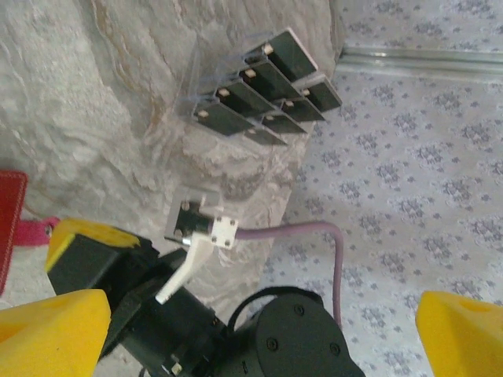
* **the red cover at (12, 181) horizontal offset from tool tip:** left by 18.5 cm
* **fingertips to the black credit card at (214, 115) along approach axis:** 28.9 cm
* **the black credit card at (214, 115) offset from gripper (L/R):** left by 5.2 cm
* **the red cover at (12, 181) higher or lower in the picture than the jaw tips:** higher
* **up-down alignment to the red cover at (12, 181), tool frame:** down by 2.1 cm
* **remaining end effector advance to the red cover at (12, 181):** 13.8 cm
